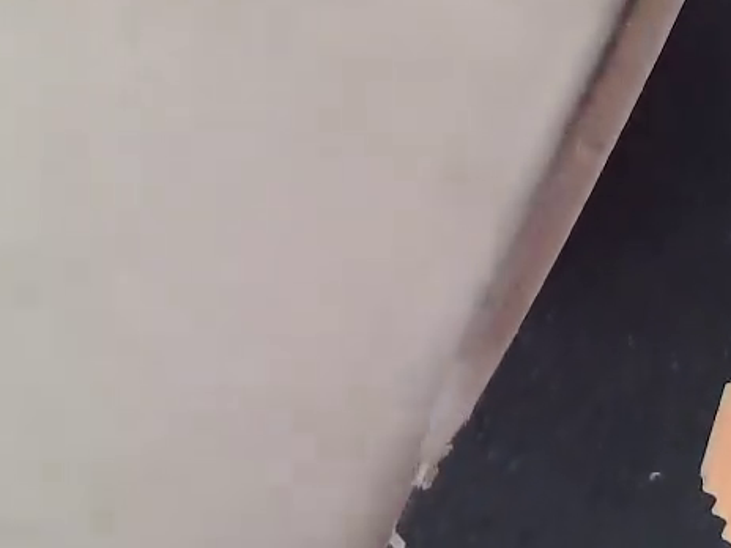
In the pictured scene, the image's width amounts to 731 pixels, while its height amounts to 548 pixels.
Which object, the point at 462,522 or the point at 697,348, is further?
the point at 462,522

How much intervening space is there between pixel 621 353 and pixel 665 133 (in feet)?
0.18

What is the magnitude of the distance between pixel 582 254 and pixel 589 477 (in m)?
0.06

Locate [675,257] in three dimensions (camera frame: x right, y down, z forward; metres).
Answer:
(0.073, -0.004, 0.195)

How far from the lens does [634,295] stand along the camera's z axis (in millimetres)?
200

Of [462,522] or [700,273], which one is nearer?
[700,273]

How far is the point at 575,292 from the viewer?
0.20 meters

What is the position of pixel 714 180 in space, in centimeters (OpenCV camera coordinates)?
(8.2, -2.2, 18.8)

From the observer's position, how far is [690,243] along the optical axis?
193mm

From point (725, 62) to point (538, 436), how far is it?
0.10 meters

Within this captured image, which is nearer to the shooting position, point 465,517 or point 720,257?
point 720,257

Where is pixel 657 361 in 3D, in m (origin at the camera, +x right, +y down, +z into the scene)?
(0.072, 0.021, 0.203)

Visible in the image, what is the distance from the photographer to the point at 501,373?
21.4 cm

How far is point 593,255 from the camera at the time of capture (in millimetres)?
200

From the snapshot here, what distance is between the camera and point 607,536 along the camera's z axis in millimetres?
218

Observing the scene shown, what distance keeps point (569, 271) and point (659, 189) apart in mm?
30

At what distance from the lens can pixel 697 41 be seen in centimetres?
18.1

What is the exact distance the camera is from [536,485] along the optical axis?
21.9 centimetres

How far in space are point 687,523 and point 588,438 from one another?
3.9 centimetres

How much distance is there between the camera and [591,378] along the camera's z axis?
0.683 ft

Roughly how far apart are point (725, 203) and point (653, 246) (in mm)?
21
